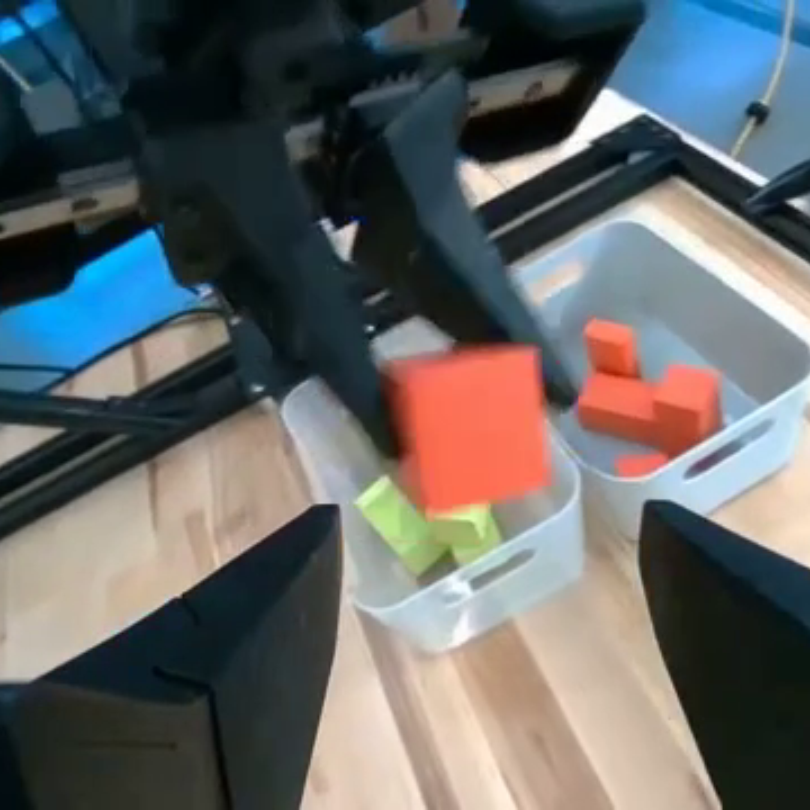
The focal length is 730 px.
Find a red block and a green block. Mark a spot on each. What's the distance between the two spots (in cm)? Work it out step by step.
Red block: at (469, 415), depth ~ 15.9 cm
Green block: at (388, 518), depth ~ 48.7 cm
Offset in the image plane ~ 8.1 cm
Depth offset = 48.7 - 15.9 = 32.8 cm
Distance = sqrt(offset in the image plane**2 + depth offset**2) = sqrt(8.1**2 + 32.8**2) = 33.8 cm
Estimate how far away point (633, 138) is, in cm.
68.5
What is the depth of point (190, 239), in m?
0.168
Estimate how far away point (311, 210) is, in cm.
16.7
